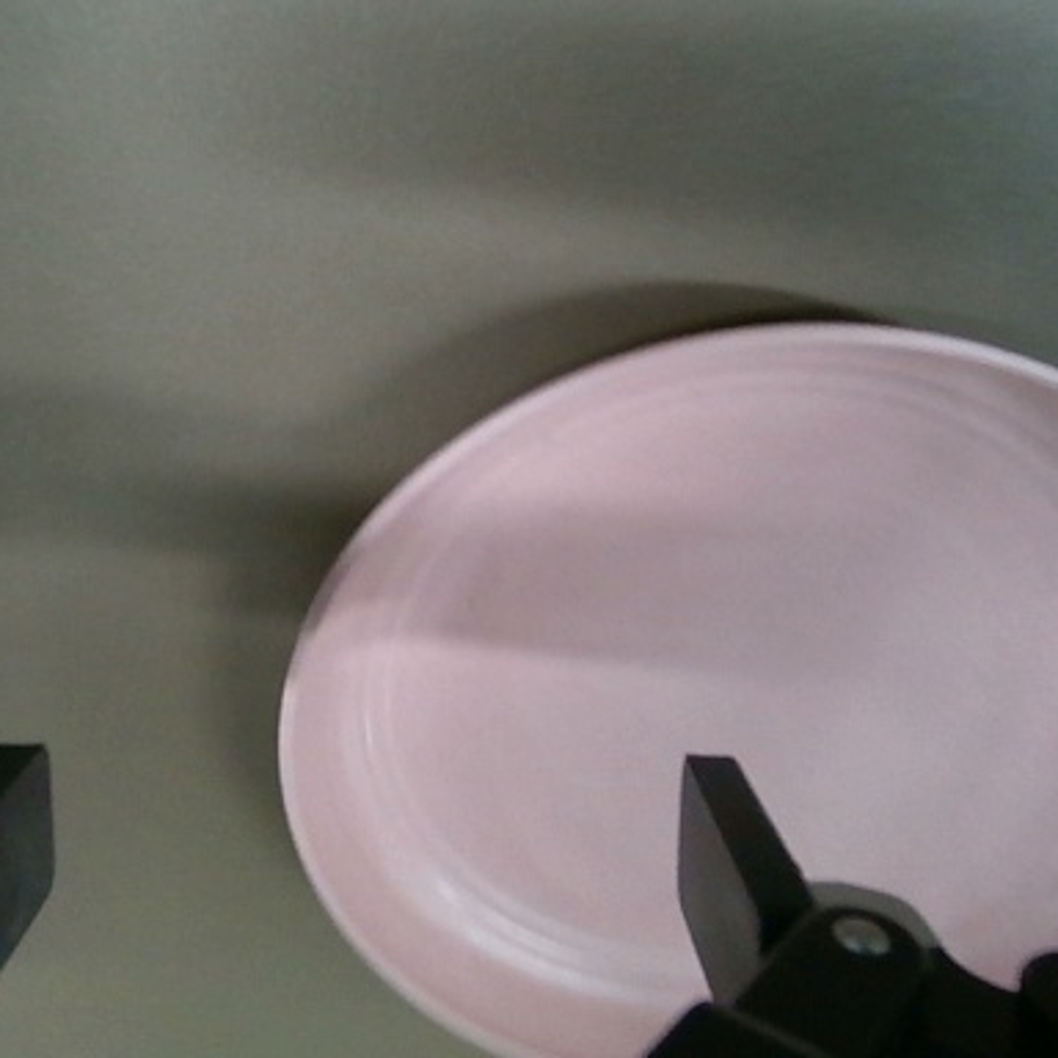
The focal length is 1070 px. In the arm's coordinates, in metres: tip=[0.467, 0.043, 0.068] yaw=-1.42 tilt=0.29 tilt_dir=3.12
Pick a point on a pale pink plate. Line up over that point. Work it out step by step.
Pale pink plate: at (896, 568)
Going straight down, the gripper lands at: (402, 584)
Offset right in the picture ~ 0.104 m
Offset up in the picture ~ 0.002 m
Picture right, in the arm's axes = (cos(yaw), sin(yaw)) = (cos(-1.42), sin(-1.42)) = (0.150, -0.989)
Picture up, in the arm's axes = (-sin(yaw), cos(yaw)) = (0.989, 0.150)
Move = offset right * picture right + offset up * picture up = 0.104 * (0.150, -0.989) + 0.002 * (0.989, 0.150) = (0.018, -0.103) m
Goal = tip + move = (0.467, 0.043) + (0.018, -0.103) = (0.485, -0.060) m
Length of the move = sqrt(0.018**2 + (-0.103)**2) = 0.105 m
Lined up already (within 0.02 m)? 0.105 >= 0.02, so no
